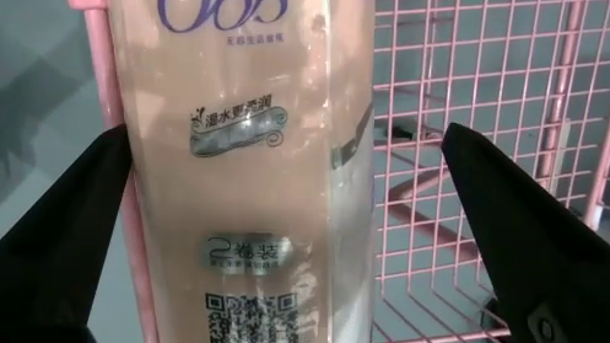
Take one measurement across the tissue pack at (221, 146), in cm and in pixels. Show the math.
True size ≈ 6.8 cm
Endpoints: (130, 146), (372, 146)
Size in the image = 372 - 130 = 242 px
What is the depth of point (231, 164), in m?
0.100
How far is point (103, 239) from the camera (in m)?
0.101
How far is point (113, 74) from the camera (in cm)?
13.3
